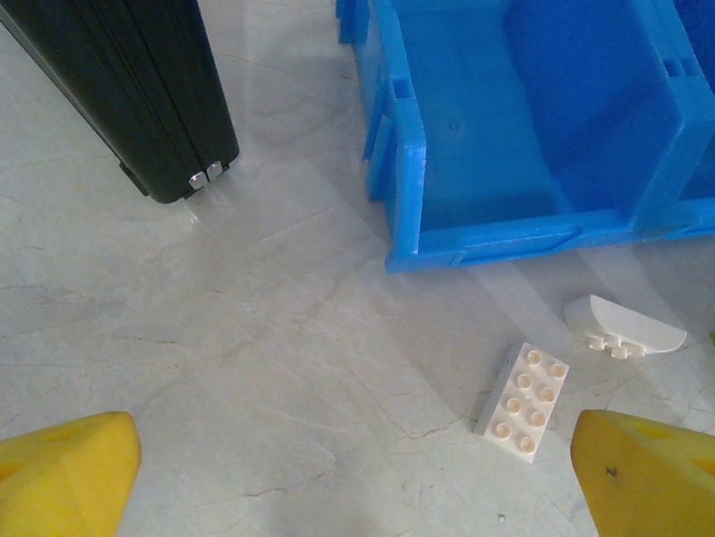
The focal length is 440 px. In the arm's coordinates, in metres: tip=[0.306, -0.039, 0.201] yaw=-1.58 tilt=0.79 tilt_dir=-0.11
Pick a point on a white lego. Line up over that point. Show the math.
White lego: pixel (515, 416)
Going straight down, the gripper lands at: (323, 427)
Offset right in the picture ≈ 0.111 m
Offset up in the picture ≈ 0.004 m
Picture right, in the arm's axes = (cos(yaw), sin(yaw)) = (cos(-1.58), sin(-1.58)) = (-0.009, -1.000)
Picture up, in the arm's axes = (-sin(yaw), cos(yaw)) = (1.000, -0.009)
Move = offset right * picture right + offset up * picture up = 0.111 * (-0.009, -1.000) + 0.004 * (1.000, -0.009) = (0.003, -0.111) m
New position = tip + move = (0.306, -0.039) + (0.003, -0.111) = (0.309, -0.150) m
Distance to move = sqrt(0.003^2 + (-0.111)^2) = 0.111 m
Lined up to begin with (within 0.02 m)? 0.111 >= 0.02, so no
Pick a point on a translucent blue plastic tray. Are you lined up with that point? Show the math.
Translucent blue plastic tray: pixel (540, 128)
Going straight down, the gripper lands at: (323, 427)
Offset right in the picture ≈ 0.160 m
Offset up in the picture ≈ 0.209 m
Picture right, in the arm's axes = (cos(yaw), sin(yaw)) = (cos(-1.58), sin(-1.58)) = (-0.009, -1.000)
Picture up, in the arm's axes = (-sin(yaw), cos(yaw)) = (1.000, -0.009)
Move = offset right * picture right + offset up * picture up = 0.160 * (-0.009, -1.000) + 0.209 * (1.000, -0.009) = (0.208, -0.162) m
New position = tip + move = (0.306, -0.039) + (0.208, -0.162) = (0.514, -0.201) m
Distance to move = sqrt(0.208^2 + (-0.162)^2) = 0.264 m
Lined up (within 0.02 m)? 0.264 >= 0.02, so no
